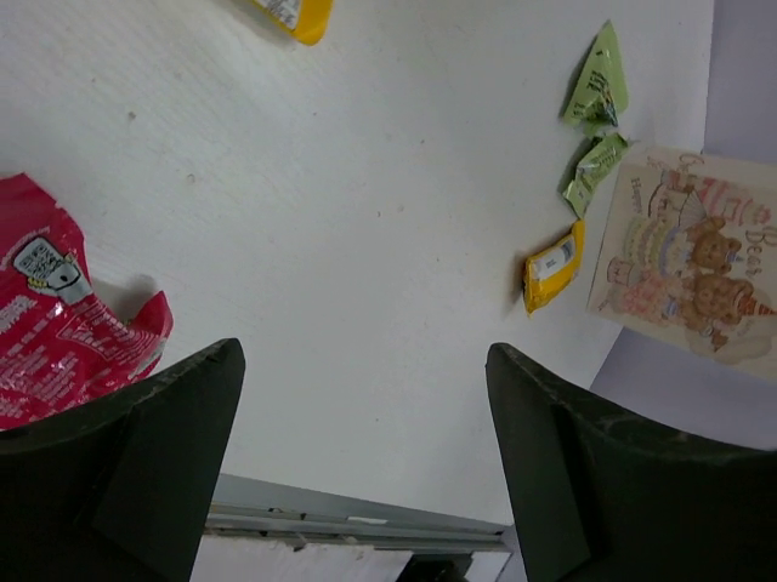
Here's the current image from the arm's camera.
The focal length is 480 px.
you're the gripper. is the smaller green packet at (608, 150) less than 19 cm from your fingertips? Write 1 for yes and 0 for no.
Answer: 0
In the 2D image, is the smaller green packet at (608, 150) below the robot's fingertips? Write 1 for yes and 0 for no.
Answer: 0
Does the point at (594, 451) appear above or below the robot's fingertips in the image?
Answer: below
